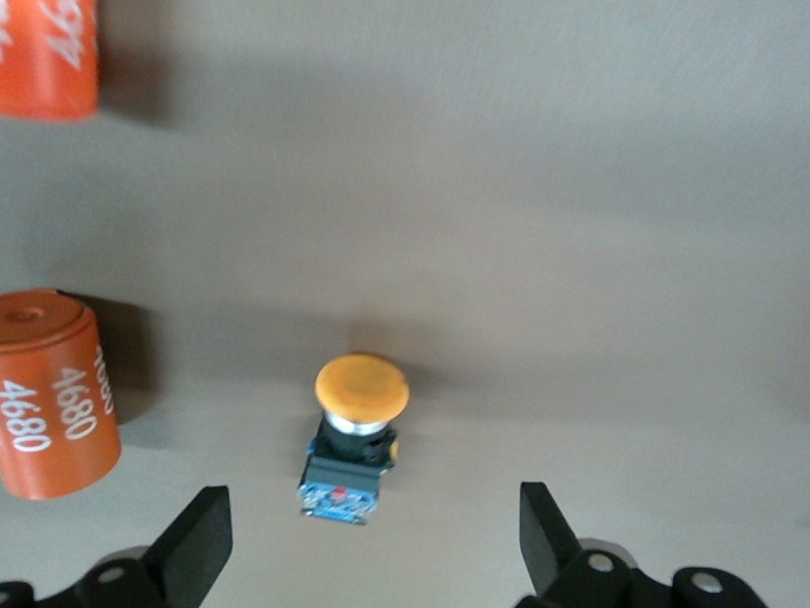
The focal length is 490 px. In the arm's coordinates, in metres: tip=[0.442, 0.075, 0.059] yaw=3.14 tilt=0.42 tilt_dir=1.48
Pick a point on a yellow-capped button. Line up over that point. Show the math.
Yellow-capped button: pixel (358, 386)
Where the gripper would land: (386, 418)
Gap right in the image: about -0.011 m
Gap up in the image: about 0.009 m
Image right, in the arm's axes = (cos(yaw), sin(yaw)) = (cos(3.14), sin(3.14)) = (-1.000, 0.002)
Image up, in the arm's axes = (-sin(yaw), cos(yaw)) = (-0.002, -1.000)
Move = gap right * image right + gap up * image up = -0.011 * (-1.000, 0.002) + 0.009 * (-0.002, -1.000) = (0.011, -0.009) m
Goal = tip + move = (0.442, 0.075) + (0.011, -0.009) = (0.453, 0.066) m
Distance to move = sqrt(0.011^2 + (-0.009)^2) = 0.014 m
Already lined up (within 0.02 m)? 0.014 < 0.02, so yes
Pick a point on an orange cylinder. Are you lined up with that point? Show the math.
Orange cylinder: pixel (60, 442)
Where the gripper would land: (386, 418)
Gap right in the image: about -0.135 m
Gap up in the image: about -0.009 m
Image right, in the arm's axes = (cos(yaw), sin(yaw)) = (cos(3.14), sin(3.14)) = (-1.000, 0.002)
Image up, in the arm's axes = (-sin(yaw), cos(yaw)) = (-0.002, -1.000)
Move = gap right * image right + gap up * image up = -0.135 * (-1.000, 0.002) + (-0.009) * (-0.002, -1.000) = (0.135, 0.009) m
Goal = tip + move = (0.442, 0.075) + (0.135, 0.009) = (0.577, 0.084) m
Distance to move = sqrt(0.135^2 + 0.009^2) = 0.135 m
Lined up (within 0.02 m)? 0.135 >= 0.02, so no
